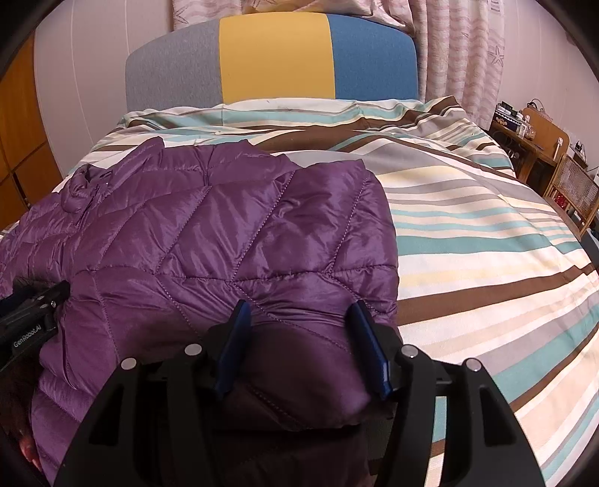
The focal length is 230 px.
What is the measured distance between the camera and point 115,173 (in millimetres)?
192

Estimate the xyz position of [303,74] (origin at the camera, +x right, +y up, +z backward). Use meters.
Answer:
(0.014, 0.589, -0.604)

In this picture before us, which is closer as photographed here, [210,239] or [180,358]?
[180,358]

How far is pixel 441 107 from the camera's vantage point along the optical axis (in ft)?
1.833

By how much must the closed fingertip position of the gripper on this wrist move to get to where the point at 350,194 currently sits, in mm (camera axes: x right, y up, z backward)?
(31, 71, -7)

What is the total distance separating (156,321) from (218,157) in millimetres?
156

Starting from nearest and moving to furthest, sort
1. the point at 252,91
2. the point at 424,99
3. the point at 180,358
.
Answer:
the point at 180,358 → the point at 252,91 → the point at 424,99

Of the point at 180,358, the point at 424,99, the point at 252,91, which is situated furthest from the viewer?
the point at 424,99

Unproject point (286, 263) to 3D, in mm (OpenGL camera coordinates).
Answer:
(-6, -6, -115)

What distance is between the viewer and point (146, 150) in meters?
0.209

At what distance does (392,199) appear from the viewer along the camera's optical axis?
198 mm

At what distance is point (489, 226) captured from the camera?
17.4 cm

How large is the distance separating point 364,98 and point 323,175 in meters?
0.772

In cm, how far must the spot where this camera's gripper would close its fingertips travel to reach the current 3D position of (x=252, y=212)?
6.6

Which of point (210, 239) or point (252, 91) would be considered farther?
point (252, 91)

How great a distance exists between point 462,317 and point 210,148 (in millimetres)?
262

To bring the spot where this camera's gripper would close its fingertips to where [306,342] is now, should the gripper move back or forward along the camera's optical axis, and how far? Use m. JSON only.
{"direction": "back", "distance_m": 0.035}

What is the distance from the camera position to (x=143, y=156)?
203 mm

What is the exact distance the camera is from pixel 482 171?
249mm

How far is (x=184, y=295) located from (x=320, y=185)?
0.100 m

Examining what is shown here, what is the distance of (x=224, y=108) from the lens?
585 millimetres

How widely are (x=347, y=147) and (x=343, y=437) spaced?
271mm

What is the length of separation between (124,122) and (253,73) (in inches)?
18.99

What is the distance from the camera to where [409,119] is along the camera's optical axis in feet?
2.014

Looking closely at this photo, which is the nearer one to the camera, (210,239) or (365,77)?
(210,239)

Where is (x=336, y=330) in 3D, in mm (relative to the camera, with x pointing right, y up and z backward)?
(17, -36, -100)

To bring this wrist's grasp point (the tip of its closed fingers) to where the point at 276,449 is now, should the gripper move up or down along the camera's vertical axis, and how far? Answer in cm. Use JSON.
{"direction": "down", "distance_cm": 5.4}
